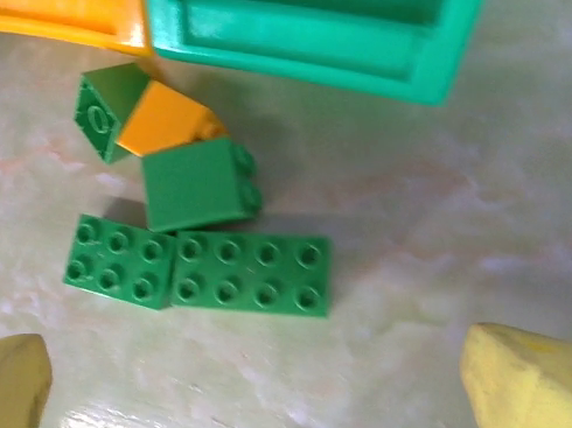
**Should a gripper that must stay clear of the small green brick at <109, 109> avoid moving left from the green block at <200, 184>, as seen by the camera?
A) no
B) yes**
B) yes

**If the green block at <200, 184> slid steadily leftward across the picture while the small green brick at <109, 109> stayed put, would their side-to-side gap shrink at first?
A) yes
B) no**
A) yes

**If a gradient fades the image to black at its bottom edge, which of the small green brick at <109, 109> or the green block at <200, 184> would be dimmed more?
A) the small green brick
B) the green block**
B) the green block

